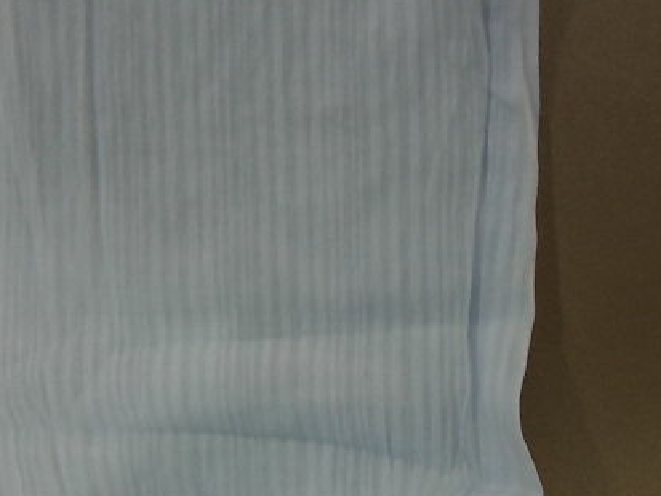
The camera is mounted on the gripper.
How far is the spot at pixel column 226, row 104 from me, looking through this camera? -> 220 mm.
What's the camera depth reading for the spot at pixel column 412, row 388? -> 216 mm.
Report the depth value at the spot at pixel column 386, row 77. -> 214 mm.
Please give distance of the spot at pixel column 335, row 28 from the spot at pixel column 189, row 55. -> 44 mm.
How far into the scene is the spot at pixel column 642, row 356, counting from the camera? -> 210 mm.
